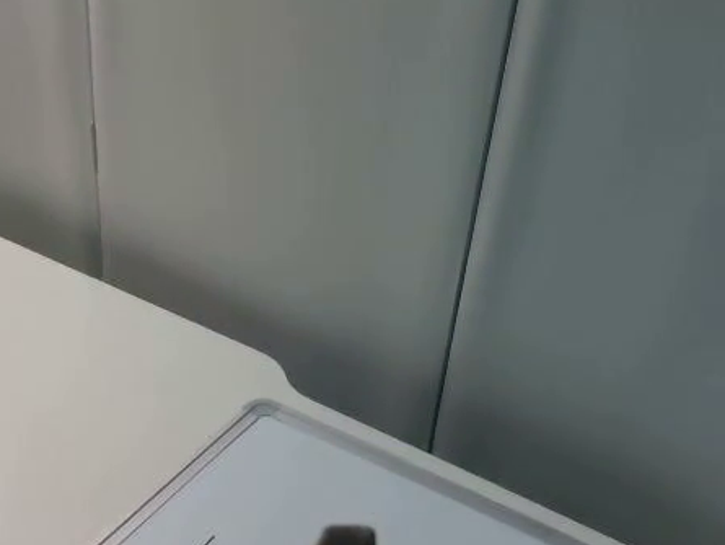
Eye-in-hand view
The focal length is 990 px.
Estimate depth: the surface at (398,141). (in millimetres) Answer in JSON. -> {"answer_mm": 764}
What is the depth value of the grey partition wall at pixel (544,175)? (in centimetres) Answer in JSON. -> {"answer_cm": 70.6}
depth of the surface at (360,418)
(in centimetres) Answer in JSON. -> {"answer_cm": 91.2}
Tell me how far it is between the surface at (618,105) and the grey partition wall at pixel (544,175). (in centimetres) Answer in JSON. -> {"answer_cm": 7.6}
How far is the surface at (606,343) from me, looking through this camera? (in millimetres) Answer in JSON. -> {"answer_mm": 735}
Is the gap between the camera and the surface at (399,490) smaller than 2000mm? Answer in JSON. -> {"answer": true}
